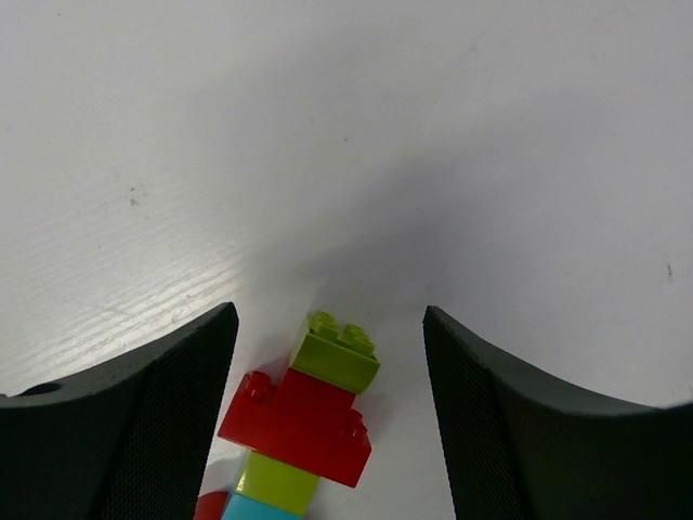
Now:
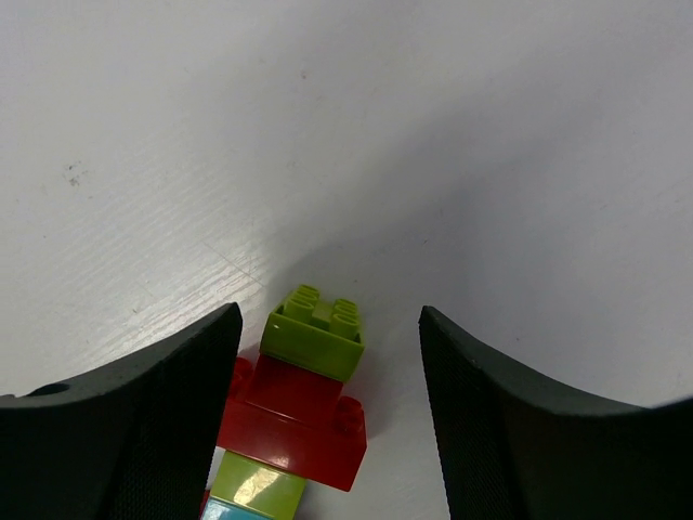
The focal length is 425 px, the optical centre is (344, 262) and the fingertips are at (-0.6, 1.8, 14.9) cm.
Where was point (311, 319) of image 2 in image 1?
[336, 340]
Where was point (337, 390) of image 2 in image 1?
[350, 400]
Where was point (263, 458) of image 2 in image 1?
[284, 458]
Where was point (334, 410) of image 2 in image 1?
[345, 417]
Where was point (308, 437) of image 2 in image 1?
[323, 440]
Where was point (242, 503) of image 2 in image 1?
[262, 498]
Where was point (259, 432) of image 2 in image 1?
[282, 435]
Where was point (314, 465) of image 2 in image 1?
[327, 464]
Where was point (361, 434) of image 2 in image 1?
[366, 439]
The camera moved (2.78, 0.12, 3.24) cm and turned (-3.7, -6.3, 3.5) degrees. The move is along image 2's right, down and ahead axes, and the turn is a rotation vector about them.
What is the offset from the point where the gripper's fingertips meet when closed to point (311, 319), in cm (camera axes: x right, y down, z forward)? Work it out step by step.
Same point in image 1: (336, 340)
Lens distortion: small
Without the rotation = (336, 340) rotated by (3.7, 6.3, -3.5) degrees = (387, 311)
Disparity in x = 387 - 311 = 76 px
Pixels from centre = 387 - 344 = 43 px
Depth = (focal length * move right - pixels from centre * move ahead) / disparity = (425 * 2.78 - 43 * 3.24) / 76 = (1181.5 - 139.32) / 76 = 1042.18 / 76 = 13.7 cm
Right of the camera = (x - centre x) * depth / focal length = (311 - 344) * 13.7 / 425 = -1.1 cm
Down from the camera = (y - centre y) * depth / focal length = (319 - 262) * 13.7 / 425 = 1.8 cm
From the fingertips = (right, down, depth) - fingertips = (-1.1, 1.8, 13.7) - (-0.6, 1.8, 14.9) = (-0.5, 0.0, -1.2) cm
Would the fingertips close on that exact spot? yes
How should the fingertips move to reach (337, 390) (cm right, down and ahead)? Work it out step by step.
Same point in image 1: (350, 400)
Lens distortion: small
Without the rotation = (350, 400) rotated by (3.7, 6.3, -3.5) degrees = (404, 369)
Disparity in x = 404 - 337 = 67 px
Pixels from centre = 404 - 344 = 60 px
Depth = (focal length * move right - pixels from centre * move ahead) / disparity = (425 * 2.78 - 60 * 3.24) / 67 = (1181.5 - 194.4) / 67 = 987.1 / 67 = 14.7 cm
Right of the camera = (x - centre x) * depth / focal length = (337 - 344) * 14.7 / 425 = -0.2 cm
Down from the camera = (y - centre y) * depth / focal length = (390 - 262) * 14.7 / 425 = 4.4 cm
From the fingertips = (right, down, depth) - fingertips = (-0.2, 4.4, 14.7) - (-0.6, 1.8, 14.9) = (0.4, 2.6, -0.2) cm
Would the fingertips close on that exact spot? maybe
